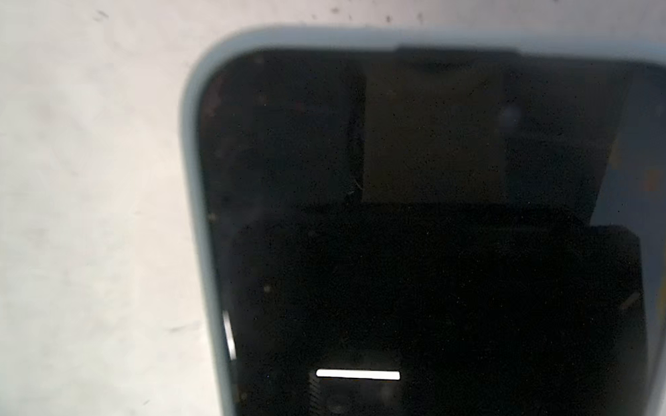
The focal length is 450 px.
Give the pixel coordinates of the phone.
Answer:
[454, 239]

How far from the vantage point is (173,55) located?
0.12 meters

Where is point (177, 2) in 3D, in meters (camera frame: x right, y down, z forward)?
(-0.034, -0.044, 0.114)

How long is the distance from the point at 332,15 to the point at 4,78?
87 millimetres

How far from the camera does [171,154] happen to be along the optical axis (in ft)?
0.41

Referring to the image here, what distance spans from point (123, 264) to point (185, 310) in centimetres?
2.1

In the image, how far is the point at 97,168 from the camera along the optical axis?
13.2cm

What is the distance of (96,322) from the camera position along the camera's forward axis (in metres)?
0.15

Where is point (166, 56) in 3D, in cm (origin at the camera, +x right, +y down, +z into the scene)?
(-3.8, -3.3, 11.8)

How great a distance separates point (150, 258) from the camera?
0.447 feet

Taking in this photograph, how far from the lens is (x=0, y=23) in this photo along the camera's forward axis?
0.13 m

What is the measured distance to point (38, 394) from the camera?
6.47 inches

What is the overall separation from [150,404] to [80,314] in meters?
0.03

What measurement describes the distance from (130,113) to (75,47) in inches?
0.72

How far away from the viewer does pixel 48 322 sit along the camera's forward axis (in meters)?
0.15

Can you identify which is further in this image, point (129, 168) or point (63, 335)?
point (63, 335)
